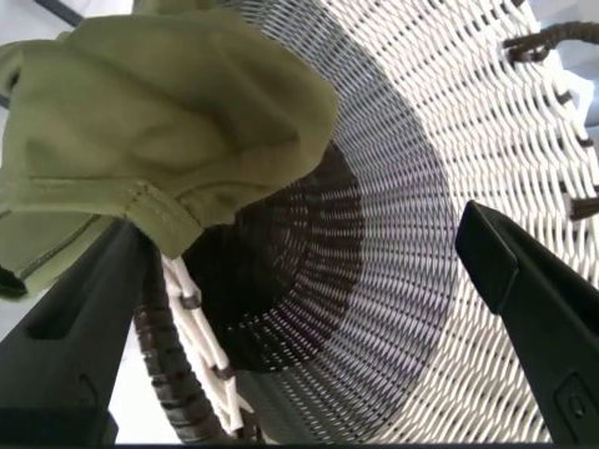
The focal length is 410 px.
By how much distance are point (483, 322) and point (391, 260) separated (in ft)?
0.463

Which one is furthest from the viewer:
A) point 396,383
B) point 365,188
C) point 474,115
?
point 365,188

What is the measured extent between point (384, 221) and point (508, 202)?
0.170m

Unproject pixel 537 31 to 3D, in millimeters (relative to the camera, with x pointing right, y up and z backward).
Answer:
(166, 135, -289)

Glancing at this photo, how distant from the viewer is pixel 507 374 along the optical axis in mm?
371

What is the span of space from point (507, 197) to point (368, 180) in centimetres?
18.6

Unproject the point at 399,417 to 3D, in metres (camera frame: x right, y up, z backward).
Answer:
(0.105, -0.201, -0.425)

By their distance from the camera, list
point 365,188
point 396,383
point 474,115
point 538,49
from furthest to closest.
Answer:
point 365,188, point 396,383, point 474,115, point 538,49

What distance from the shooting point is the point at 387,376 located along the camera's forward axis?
464 millimetres

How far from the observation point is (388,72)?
402 millimetres

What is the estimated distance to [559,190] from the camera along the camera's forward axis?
33.7 cm

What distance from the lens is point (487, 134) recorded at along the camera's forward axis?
1.202 ft

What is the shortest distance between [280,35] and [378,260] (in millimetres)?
297

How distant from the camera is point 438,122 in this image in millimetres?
402

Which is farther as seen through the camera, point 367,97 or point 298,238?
point 298,238

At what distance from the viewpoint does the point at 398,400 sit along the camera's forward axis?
43.7 centimetres

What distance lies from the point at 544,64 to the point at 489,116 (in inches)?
2.50

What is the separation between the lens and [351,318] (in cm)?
54.7

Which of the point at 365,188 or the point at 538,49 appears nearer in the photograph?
the point at 538,49

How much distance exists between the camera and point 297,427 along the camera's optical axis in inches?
16.89

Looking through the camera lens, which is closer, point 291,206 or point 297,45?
point 297,45

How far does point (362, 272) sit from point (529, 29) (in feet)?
1.125

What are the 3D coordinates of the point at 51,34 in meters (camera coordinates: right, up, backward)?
(-0.336, 0.259, -0.526)
